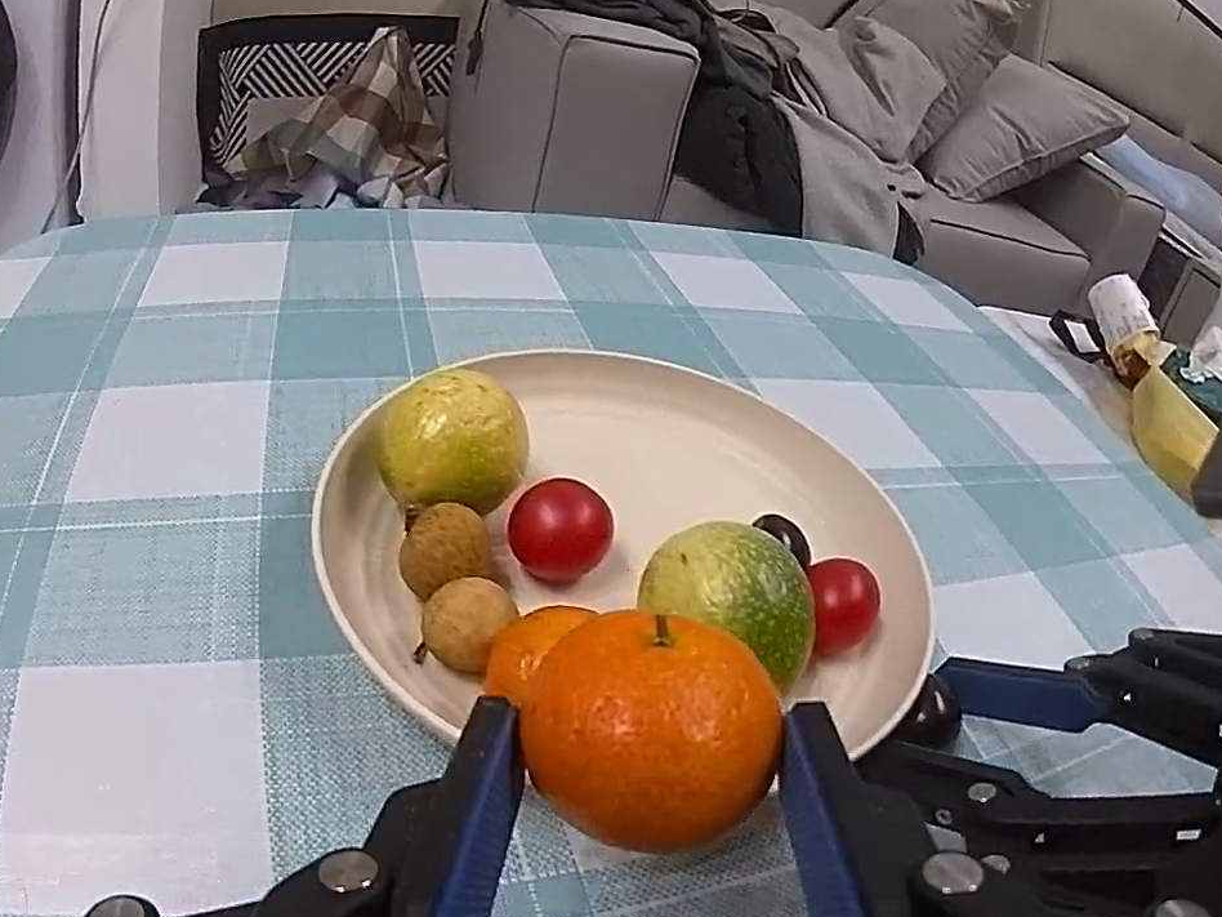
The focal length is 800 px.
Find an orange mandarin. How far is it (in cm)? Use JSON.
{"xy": [652, 733], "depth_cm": 10.5}
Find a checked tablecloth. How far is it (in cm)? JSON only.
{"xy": [66, 533], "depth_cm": 21.3}
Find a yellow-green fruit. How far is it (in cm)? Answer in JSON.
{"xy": [454, 436], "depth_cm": 22.6}
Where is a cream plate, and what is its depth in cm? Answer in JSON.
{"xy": [672, 400], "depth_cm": 31.9}
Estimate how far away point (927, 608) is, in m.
0.243
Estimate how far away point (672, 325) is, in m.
0.415
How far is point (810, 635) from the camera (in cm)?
20.9
